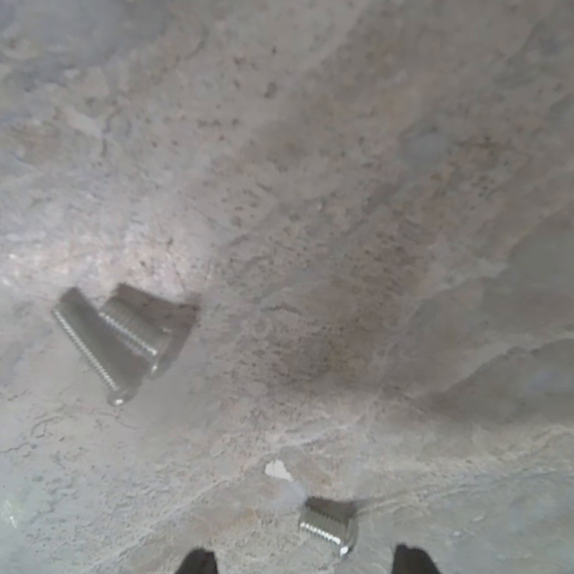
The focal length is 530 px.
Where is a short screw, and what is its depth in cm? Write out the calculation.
Position in the image: (329, 524)
Edge pixels: (304, 505), (356, 543)
Size in pixels = √((356 − 304)² + (543 − 505)²) = 64 px
Actual size ≈ 1.5 cm
Depth = focal length × actual size / size in pixels = 530 × 1.5 / 64 = 12.4 cm
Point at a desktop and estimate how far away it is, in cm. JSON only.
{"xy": [513, 115], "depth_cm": 8.7}
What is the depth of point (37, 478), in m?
0.126
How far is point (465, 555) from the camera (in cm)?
13.5
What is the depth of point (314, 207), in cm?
9.5
